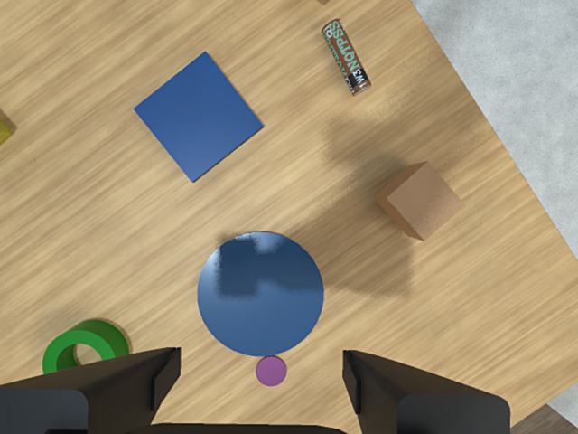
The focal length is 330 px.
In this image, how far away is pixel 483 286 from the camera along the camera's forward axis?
0.825 ft

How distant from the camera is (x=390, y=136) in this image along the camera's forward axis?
24.2 cm

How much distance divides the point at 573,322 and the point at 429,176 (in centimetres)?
17.4

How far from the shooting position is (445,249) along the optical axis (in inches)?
9.79

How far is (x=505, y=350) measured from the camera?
255 millimetres

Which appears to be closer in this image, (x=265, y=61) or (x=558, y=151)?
(x=265, y=61)

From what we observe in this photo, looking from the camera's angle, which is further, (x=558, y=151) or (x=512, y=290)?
(x=558, y=151)

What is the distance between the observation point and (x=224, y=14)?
9.19 inches

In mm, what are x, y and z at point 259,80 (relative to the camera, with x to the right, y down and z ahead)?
(-21, -98, 237)

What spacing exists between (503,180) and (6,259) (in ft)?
1.22

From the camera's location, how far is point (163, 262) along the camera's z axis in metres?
0.24

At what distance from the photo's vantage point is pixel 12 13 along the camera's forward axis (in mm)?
230

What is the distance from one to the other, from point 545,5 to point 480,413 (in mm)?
1215

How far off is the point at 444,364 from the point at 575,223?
981 millimetres

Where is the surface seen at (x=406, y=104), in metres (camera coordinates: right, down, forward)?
(0.086, -0.083, 0.241)

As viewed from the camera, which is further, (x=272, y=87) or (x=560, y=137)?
(x=560, y=137)

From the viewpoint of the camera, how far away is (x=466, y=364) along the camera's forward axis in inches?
10.05
